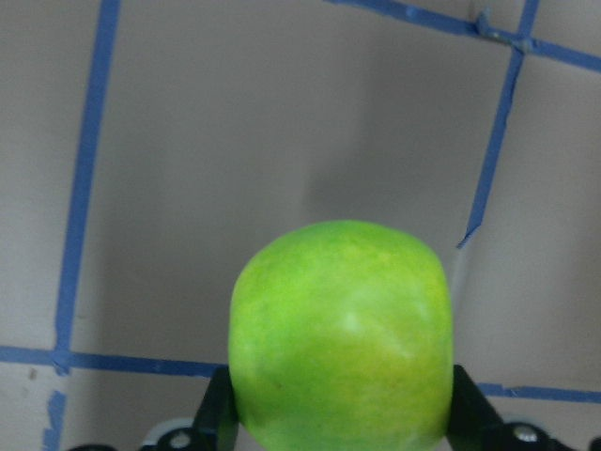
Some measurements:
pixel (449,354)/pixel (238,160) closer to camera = pixel (449,354)
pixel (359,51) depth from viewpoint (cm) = 26.1
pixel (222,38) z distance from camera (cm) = 24.7
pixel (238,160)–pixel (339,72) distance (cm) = 8.0
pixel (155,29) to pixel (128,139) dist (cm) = 6.2
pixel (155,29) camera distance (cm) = 24.0
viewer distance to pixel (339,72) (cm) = 26.1
